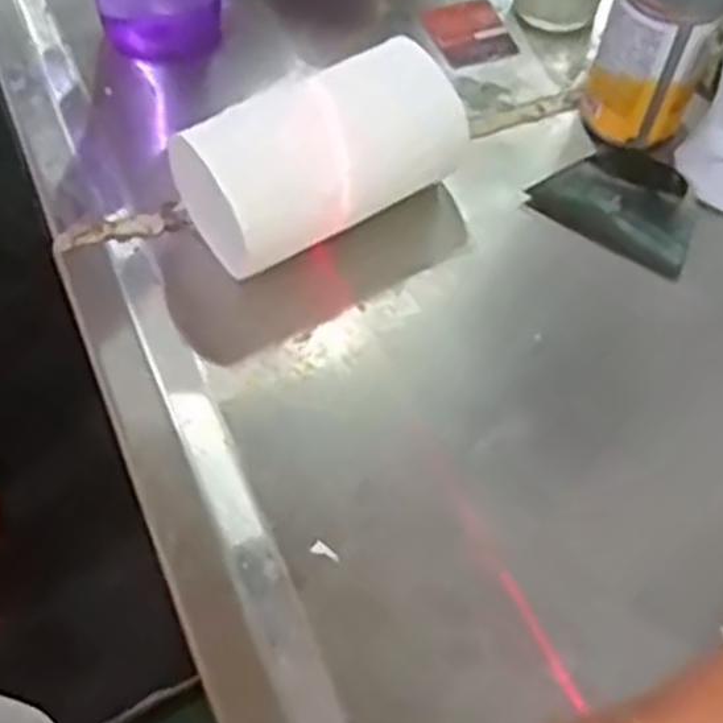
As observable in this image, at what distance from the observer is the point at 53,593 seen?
0.993 m

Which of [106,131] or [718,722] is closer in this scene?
[718,722]

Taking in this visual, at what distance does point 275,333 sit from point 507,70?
0.219m

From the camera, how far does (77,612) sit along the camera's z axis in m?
0.994

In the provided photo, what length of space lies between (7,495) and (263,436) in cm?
53.9

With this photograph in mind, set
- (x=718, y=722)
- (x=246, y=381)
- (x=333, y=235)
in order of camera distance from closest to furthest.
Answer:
(x=718, y=722) < (x=333, y=235) < (x=246, y=381)

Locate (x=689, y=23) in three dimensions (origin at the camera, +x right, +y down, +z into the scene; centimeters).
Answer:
(15.2, -15.8, 47.8)

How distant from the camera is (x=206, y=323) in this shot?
0.466 metres

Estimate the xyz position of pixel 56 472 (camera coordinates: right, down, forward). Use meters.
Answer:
(-0.308, 0.112, 1.003)

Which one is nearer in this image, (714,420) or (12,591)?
(714,420)

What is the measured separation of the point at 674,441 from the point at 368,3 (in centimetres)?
33.9

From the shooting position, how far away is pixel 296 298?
1.612 ft

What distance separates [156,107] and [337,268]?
165 mm

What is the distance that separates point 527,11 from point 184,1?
0.659 ft

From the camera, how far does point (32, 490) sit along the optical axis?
0.998 m

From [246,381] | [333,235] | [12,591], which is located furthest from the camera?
[12,591]

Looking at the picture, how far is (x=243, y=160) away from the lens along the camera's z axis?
1.498 feet

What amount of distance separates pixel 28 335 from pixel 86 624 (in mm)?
343

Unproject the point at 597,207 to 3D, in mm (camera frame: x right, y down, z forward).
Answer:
(117, -77, 512)

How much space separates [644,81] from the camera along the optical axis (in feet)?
1.650

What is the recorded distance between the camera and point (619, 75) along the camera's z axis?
0.513 meters

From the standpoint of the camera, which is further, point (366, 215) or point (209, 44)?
point (209, 44)

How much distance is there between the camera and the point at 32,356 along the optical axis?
1135 mm
